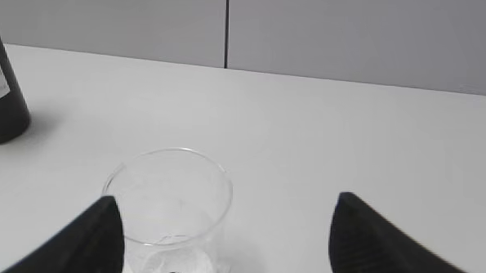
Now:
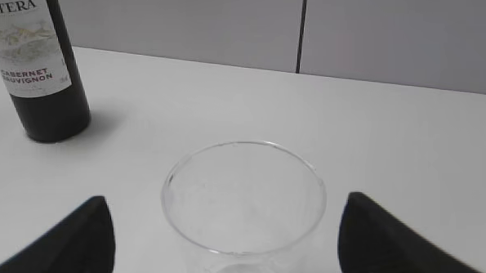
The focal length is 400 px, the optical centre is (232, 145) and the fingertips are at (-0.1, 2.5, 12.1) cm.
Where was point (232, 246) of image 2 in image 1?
[166, 230]
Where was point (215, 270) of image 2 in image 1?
[149, 257]
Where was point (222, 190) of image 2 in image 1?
[154, 188]
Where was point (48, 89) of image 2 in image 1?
out of view
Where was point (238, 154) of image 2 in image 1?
[166, 160]
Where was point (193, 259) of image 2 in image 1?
[131, 250]
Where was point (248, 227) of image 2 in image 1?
[179, 213]
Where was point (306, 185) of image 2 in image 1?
[221, 185]
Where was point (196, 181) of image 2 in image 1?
[131, 183]
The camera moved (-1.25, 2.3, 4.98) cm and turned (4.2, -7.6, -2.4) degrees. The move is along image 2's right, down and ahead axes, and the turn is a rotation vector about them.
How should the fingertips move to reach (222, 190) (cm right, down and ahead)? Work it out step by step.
Match in image 1: (154, 188)
Lens distortion: small
With the camera's turn undone = (154, 188) rotated by (-4.2, 7.6, 2.4) degrees = (205, 215)
Shift in y = 215 - 190 = 25 px
Pixels from centre = 215 - 145 = 70 px
Depth = (focal length * move down - pixels from centre * move ahead) / shift = (400 * 2.3 - 70 * 4.98) / 25 = (920 - 348.6) / 25 = 571.4 / 25 = 22.9 cm
Right of the camera = (x - centre x) * depth / focal length = (222 - 232) * 22.9 / 400 = -0.6 cm
Down from the camera = (y - centre y) * depth / focal length = (190 - 145) * 22.9 / 400 = 2.6 cm
From the fingertips = (right, down, depth) - fingertips = (-0.6, 2.6, 22.9) - (-0.1, 2.5, 12.1) = (-0.5, 0.1, 10.8) cm
Between the fingers? no
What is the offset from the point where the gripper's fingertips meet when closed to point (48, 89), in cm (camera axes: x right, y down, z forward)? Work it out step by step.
Match in image 1: out of view, so can't triangulate
Depth ≈ 32.8 cm
Right of the camera = (x - centre x) * depth / focal length = (48 - 232) * 32.8 / 400 = -15.1 cm
Down from the camera = (y - centre y) * depth / focal length = (89 - 145) * 32.8 / 400 = -4.6 cm
From the fingertips = (right, down, depth) - fingertips = (-15.1, -4.6, 32.8) - (-0.1, 2.5, 12.1) = (-15.0, -7.1, 20.7) cm
Between the fingers? no
